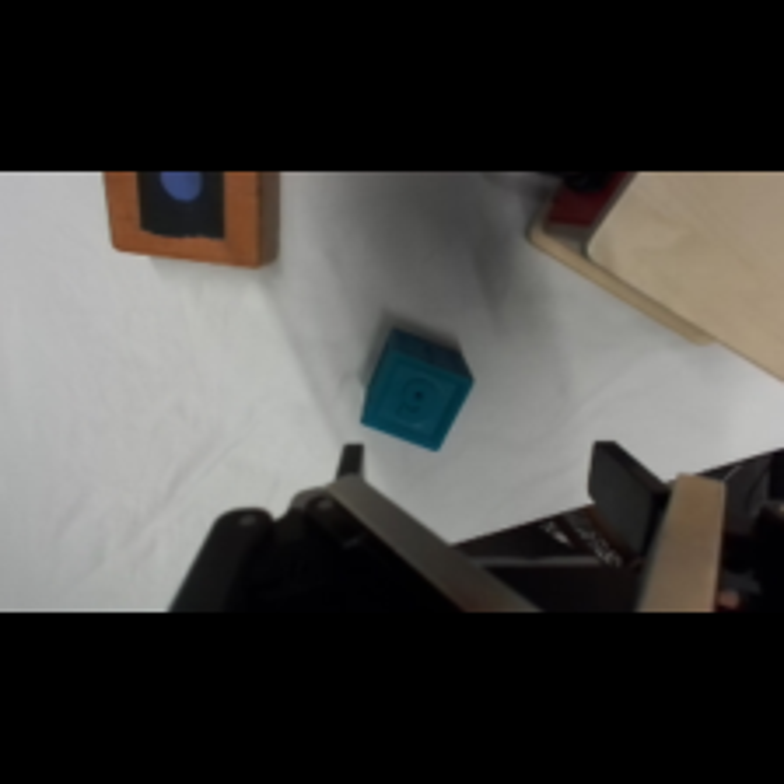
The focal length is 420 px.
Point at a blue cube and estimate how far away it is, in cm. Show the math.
Pixel: (418, 390)
Opposite edges: (377, 376), (459, 406)
Size in pixels = sqrt((459 - 377)**2 + (406 - 376)**2) = 87 px
Physical size ~ 5.6 cm
Depth = focal length * physical size / size in pixels = 420 * 5.6 / 87 = 27.0 cm
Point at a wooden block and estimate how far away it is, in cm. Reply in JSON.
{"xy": [246, 236], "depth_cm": 24.3}
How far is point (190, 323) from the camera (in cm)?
30.1
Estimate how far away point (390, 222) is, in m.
0.27
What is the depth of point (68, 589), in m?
0.40
